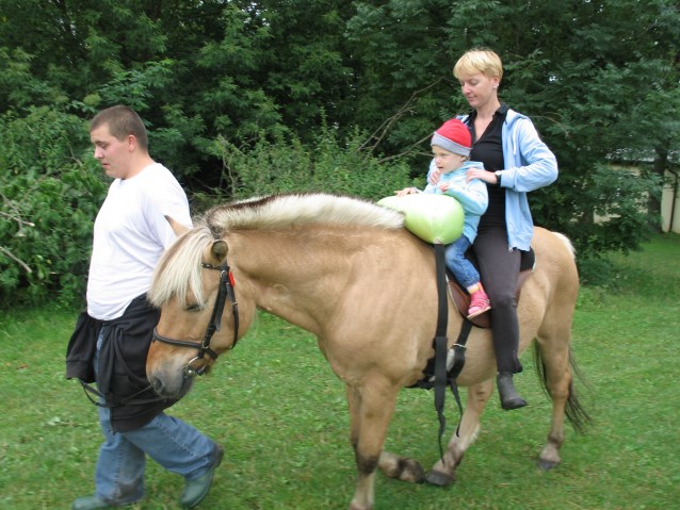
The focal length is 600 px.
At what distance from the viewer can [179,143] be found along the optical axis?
36.7ft

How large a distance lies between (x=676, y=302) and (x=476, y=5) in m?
5.89

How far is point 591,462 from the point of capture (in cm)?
431

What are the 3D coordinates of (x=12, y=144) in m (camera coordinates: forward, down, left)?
(7.51, -1.38, 4.09)

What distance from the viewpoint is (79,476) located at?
377cm

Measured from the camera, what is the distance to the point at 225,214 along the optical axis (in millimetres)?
2887

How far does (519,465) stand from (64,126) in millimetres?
7228

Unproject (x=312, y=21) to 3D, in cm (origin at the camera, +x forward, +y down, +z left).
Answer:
(1360, -528, 61)

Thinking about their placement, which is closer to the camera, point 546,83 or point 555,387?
point 555,387

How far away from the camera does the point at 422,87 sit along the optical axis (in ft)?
40.0

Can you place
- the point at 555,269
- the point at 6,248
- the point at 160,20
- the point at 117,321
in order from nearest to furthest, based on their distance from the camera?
the point at 117,321
the point at 555,269
the point at 6,248
the point at 160,20

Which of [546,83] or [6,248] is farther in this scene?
[546,83]

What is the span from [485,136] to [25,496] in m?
3.41

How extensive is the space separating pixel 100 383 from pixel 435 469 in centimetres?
220

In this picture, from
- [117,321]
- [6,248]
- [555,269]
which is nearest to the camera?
[117,321]

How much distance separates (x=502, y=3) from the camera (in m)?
10.7

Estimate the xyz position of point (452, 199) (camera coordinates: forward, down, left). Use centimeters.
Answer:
(320, -29, -60)

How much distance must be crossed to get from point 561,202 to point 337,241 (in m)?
8.80

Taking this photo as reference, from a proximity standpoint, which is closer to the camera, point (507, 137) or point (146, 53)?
point (507, 137)

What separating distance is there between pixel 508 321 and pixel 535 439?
1.85 meters

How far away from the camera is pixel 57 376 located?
17.8ft

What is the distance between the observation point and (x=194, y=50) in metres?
13.0

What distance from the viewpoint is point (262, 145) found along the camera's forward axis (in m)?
9.45
